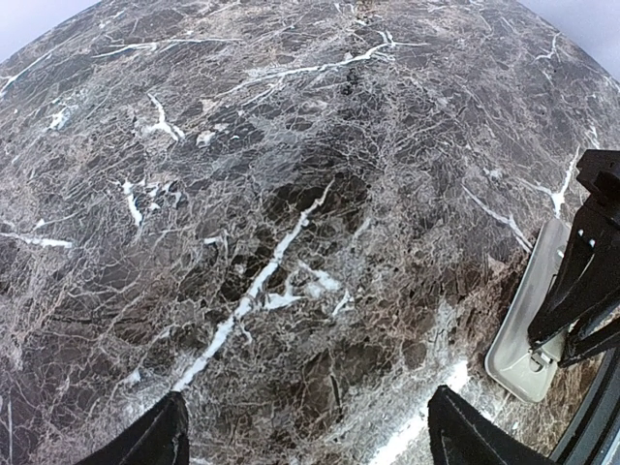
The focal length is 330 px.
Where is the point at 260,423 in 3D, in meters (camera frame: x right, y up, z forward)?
(-0.022, -0.100, 0.155)

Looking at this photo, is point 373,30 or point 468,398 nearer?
point 468,398

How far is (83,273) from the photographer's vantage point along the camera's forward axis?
0.183 meters

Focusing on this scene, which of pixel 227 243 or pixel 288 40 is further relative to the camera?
pixel 288 40

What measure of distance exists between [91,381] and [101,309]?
0.147ft

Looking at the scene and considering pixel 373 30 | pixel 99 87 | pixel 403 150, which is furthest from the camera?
pixel 373 30

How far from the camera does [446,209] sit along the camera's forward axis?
0.213 metres

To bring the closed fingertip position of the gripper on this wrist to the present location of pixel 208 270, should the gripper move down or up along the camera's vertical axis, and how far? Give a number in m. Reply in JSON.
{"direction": "up", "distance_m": 0.033}

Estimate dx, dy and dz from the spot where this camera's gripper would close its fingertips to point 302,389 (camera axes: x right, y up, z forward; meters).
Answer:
(-0.002, -0.029, 0.071)

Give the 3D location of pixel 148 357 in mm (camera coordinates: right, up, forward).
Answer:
(-87, -70, 166)

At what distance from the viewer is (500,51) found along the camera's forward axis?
311 millimetres

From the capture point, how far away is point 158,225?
20.0 centimetres

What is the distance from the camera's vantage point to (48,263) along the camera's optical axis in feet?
0.604

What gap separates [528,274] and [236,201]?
198 millimetres

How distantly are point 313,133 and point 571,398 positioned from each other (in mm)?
270

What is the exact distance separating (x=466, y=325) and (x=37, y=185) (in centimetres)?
33.1

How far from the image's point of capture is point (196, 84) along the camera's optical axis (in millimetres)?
255

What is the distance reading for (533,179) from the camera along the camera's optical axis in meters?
0.230

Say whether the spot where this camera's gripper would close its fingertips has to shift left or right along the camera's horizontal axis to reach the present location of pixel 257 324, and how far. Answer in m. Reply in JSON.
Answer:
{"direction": "left", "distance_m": 0.027}

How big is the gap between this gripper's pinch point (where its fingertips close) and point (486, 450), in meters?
0.054

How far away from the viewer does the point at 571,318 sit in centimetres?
12.2

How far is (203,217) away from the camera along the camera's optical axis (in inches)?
8.00

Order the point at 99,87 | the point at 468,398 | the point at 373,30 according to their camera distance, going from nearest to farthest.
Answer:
the point at 468,398 → the point at 99,87 → the point at 373,30

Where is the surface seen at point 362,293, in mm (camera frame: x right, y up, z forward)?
(35, -34, 187)

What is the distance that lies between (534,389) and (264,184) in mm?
212

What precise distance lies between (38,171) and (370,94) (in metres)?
0.289

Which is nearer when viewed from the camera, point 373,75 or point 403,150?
point 403,150
